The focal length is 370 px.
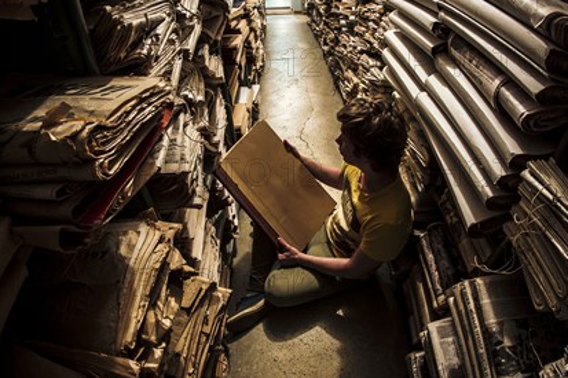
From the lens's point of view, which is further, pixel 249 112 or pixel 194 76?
pixel 249 112

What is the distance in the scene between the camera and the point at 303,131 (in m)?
5.19

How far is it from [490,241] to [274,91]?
17.8ft

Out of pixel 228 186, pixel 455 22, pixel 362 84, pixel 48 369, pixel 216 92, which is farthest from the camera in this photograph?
pixel 362 84

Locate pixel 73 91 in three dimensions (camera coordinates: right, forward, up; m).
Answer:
(-0.64, 1.11, 0.29)

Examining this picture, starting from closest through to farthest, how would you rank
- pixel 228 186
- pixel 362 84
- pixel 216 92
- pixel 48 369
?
pixel 48 369
pixel 228 186
pixel 216 92
pixel 362 84

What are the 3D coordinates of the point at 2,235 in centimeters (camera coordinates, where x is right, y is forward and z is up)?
(-62, 78, -10)

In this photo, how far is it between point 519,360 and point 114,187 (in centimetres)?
150

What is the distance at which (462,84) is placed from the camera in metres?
1.78

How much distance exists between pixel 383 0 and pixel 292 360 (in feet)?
11.6

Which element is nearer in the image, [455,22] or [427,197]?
[455,22]

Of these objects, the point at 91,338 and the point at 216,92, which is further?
the point at 216,92

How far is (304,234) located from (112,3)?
1661 millimetres

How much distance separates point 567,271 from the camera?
1.14 metres

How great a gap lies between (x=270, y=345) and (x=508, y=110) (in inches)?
74.5

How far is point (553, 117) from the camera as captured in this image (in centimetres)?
133

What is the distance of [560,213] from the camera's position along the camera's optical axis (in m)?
1.15

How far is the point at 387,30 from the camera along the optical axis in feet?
10.3

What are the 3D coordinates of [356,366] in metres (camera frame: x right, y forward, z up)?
(0.45, 2.27, -1.11)

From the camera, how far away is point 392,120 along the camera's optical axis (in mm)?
1919

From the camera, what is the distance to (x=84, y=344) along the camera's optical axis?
1036 mm

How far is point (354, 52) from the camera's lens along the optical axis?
5.09 meters

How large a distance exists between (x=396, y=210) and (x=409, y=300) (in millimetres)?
745
